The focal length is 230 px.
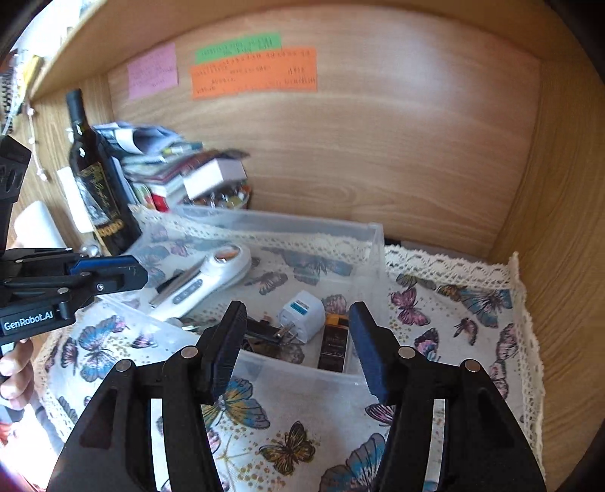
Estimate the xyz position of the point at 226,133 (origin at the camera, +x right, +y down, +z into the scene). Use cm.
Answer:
(-11.4, -19.1, 33.1)

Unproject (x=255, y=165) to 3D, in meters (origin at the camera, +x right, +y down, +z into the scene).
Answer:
(-0.067, -0.138, 0.355)

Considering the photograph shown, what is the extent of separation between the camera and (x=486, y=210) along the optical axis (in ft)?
0.871

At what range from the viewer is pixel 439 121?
22.5cm

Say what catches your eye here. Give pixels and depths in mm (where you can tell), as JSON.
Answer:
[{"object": "dark wine bottle", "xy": [94, 181]}, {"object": "back panel", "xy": [378, 151], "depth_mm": 284}]

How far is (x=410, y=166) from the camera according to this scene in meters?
0.281

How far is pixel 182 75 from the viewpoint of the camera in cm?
27.3

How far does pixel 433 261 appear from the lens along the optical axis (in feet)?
0.881

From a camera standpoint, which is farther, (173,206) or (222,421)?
(173,206)

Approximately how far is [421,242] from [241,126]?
341mm

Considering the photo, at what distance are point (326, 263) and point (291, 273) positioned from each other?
0.152ft

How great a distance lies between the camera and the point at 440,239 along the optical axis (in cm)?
32.6

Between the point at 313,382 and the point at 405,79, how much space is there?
1.148 ft

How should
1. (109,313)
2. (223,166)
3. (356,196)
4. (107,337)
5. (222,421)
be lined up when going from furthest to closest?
(356,196) > (223,166) > (109,313) > (107,337) > (222,421)

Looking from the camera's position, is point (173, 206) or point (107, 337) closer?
point (107, 337)

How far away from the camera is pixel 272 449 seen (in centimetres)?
13.5

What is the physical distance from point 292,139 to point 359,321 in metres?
0.289

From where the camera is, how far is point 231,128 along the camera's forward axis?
32.4 cm
